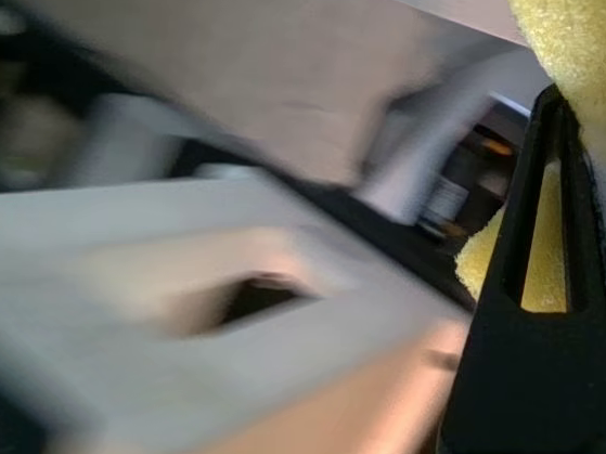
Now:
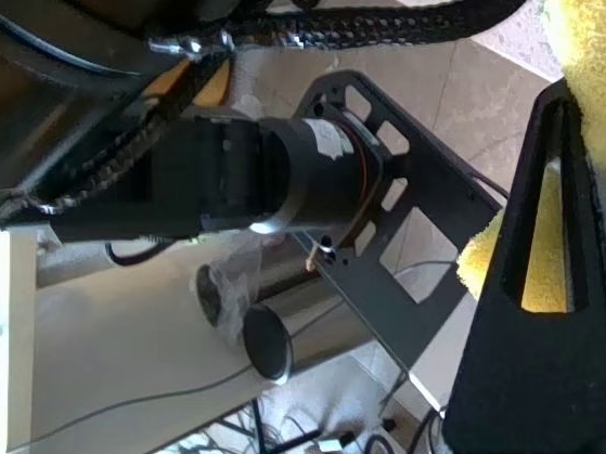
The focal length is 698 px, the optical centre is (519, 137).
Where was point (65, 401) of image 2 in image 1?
out of view
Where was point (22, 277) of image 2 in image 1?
out of view
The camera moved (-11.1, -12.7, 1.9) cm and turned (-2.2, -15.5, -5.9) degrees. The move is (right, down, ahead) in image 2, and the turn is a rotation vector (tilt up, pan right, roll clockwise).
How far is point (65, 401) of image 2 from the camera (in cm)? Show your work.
Match in image 1: out of view, so can't triangulate
Depth by eye ≈ 167.8 cm
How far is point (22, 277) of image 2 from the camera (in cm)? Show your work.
Match in image 1: out of view, so can't triangulate
Depth by eye ≈ 121.6 cm
